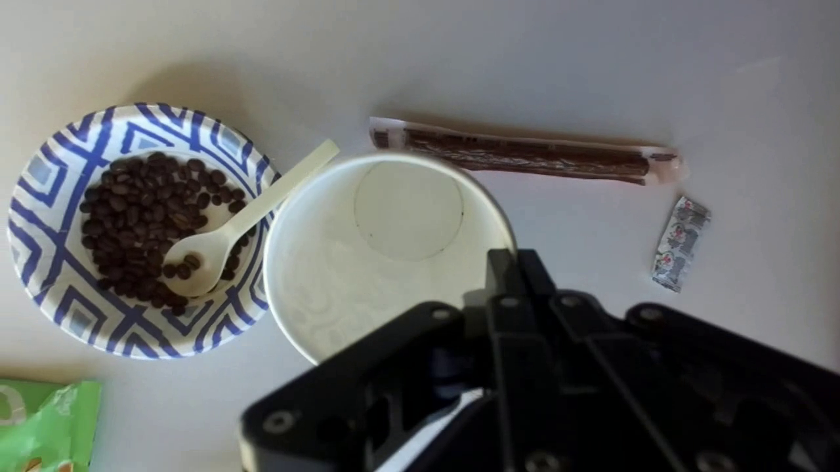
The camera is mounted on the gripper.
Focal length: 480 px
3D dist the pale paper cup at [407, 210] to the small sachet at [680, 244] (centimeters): 27.9
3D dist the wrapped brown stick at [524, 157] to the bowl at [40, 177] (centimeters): 30.0
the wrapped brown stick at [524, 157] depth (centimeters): 35.5
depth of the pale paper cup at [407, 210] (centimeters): 22.8
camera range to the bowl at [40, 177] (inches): 10.4
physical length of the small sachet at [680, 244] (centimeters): 7.5
